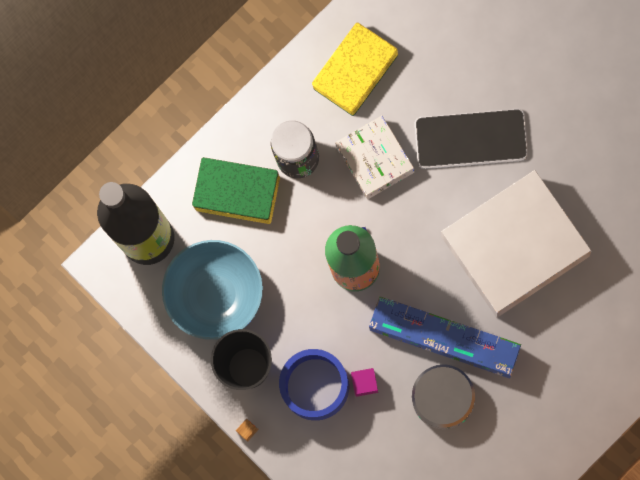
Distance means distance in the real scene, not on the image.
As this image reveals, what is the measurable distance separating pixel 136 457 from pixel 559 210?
0.989 metres

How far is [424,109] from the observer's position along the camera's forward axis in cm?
284.9

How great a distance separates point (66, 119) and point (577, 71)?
0.884 m

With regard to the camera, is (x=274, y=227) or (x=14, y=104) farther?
(x=14, y=104)

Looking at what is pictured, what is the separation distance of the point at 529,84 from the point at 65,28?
68.3cm

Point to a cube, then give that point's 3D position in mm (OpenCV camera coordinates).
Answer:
(364, 382), at (60, 192, 2754)

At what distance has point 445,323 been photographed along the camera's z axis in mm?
2754

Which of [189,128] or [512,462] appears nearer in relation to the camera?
[512,462]

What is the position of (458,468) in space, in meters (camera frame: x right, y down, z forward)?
(0.187, 0.308, 2.755)

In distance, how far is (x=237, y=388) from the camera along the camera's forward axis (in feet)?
8.864

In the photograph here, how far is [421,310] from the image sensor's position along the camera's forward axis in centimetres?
276.0

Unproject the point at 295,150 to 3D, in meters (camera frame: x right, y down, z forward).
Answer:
(-0.033, -0.120, 2.737)

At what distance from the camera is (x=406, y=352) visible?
2788mm

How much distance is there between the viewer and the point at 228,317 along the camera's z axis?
9.214 ft

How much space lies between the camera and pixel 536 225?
276.0cm

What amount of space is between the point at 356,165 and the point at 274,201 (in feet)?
0.409

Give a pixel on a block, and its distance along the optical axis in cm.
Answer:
[247,430], 276.3 cm

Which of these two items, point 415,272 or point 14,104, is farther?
point 14,104

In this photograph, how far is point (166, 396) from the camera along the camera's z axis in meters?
3.424
